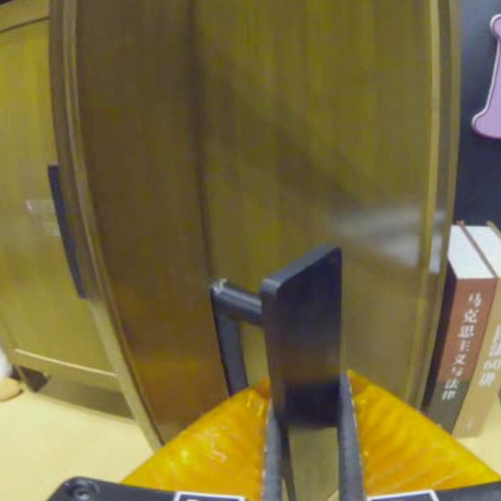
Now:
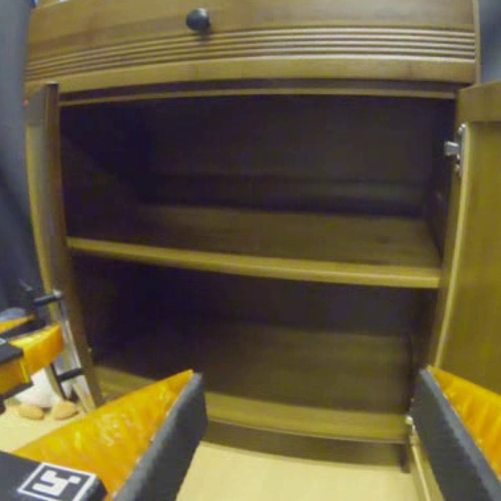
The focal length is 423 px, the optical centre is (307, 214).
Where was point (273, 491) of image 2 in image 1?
hidden
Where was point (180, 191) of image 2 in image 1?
hidden
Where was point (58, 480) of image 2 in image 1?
on the gripper
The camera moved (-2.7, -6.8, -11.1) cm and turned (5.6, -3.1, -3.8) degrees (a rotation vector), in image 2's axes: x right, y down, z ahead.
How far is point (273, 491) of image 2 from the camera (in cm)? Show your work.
Match in image 1: hidden, so can't triangulate
Depth ≈ 50.2 cm
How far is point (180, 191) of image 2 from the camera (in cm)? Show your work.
Match in image 1: hidden, so can't triangulate
Depth ≈ 89.4 cm
